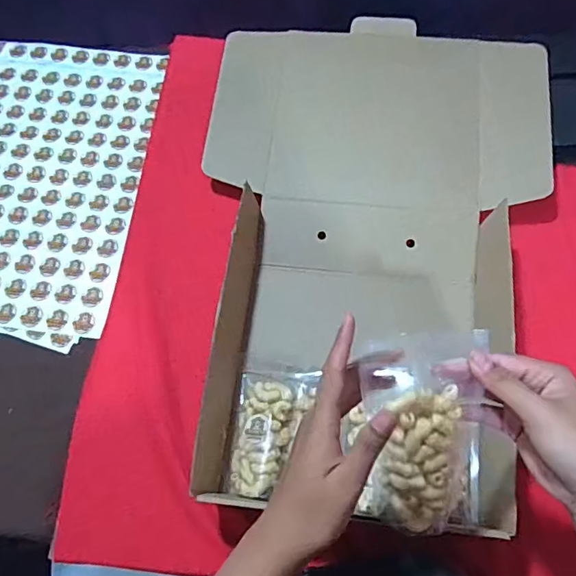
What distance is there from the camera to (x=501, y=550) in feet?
1.742

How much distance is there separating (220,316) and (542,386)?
341 millimetres

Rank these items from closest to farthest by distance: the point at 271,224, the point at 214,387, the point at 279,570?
the point at 279,570 → the point at 214,387 → the point at 271,224

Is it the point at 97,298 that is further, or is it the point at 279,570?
the point at 97,298

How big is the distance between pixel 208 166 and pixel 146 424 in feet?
1.191

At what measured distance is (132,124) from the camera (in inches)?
32.71

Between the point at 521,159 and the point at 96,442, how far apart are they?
665 millimetres

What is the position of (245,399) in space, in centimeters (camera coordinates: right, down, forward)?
(-5.2, 13.8, 60.8)

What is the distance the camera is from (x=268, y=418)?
0.571 metres

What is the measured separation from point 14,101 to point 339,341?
80.0cm

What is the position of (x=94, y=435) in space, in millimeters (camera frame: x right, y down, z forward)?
(-231, 176, 594)

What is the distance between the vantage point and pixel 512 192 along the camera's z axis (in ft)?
2.182

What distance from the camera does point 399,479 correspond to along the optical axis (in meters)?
0.384

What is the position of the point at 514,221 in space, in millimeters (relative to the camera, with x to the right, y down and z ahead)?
(326, -95, 701)

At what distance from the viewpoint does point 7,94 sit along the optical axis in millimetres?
864

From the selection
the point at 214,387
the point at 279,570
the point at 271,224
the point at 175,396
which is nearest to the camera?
the point at 279,570

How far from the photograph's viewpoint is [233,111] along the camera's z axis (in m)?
0.736

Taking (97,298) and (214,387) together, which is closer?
(214,387)

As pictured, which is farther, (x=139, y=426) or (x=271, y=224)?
(x=271, y=224)

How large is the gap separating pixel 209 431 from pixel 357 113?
506mm

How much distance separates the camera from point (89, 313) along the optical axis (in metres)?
0.703

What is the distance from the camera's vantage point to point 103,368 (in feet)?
2.074

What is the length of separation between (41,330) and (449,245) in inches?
22.64
